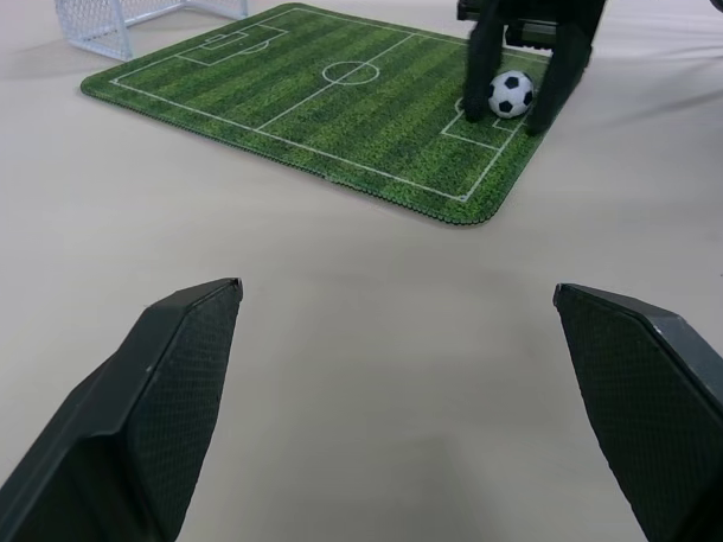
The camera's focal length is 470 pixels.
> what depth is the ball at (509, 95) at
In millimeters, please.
226 mm.
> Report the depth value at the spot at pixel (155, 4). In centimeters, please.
34.7 cm.
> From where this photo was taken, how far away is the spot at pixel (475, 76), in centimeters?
22.9 cm.
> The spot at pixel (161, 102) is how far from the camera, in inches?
9.5 in.
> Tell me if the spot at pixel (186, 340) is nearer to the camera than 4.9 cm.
No.
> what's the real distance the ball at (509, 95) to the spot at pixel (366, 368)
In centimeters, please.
16.6 cm.
